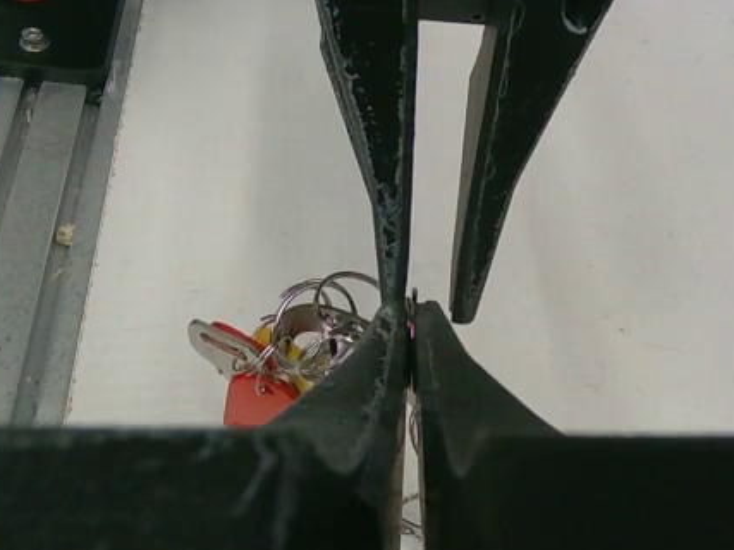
spatial distance the point at <722, 146> to the point at <79, 181> (centimetres) ... 39.3
camera-to-point at <79, 181> distance (centimetres) ... 32.2
depth offset the point at <217, 231> relative to the point at <281, 396> (centimetres) ... 13.5
shallower of the point at <504, 121> and the point at <722, 146> ... point at <504, 121>
depth reading for the point at <428, 373> (centimetres) ... 10.1
measured depth of the point at <38, 9> (centimetres) ... 36.2
the point at <38, 9> distance from the point at <428, 373> (centimetres) ... 35.6
